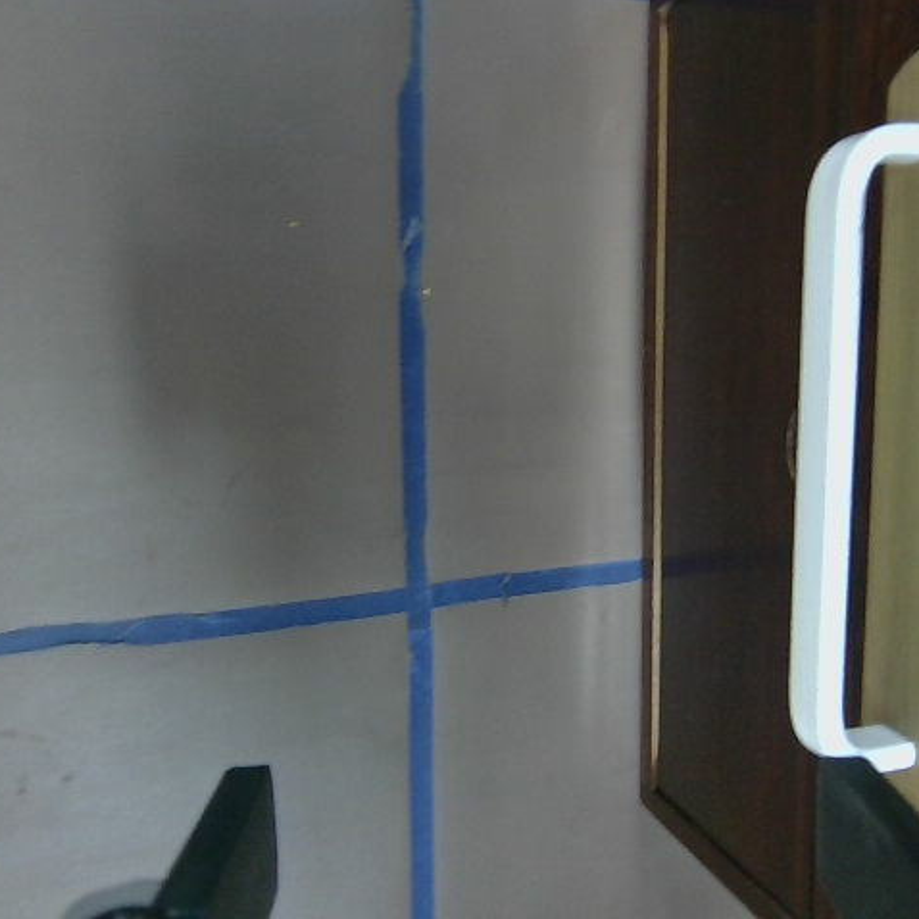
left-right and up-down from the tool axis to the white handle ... right by 3 in / up by 5 in
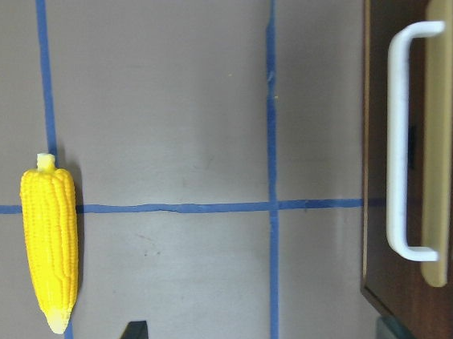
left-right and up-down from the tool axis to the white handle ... right by 5 in / up by 6 in
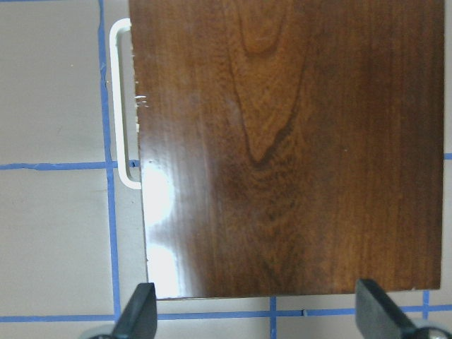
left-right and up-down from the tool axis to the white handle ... left by 5 in / up by 7 in
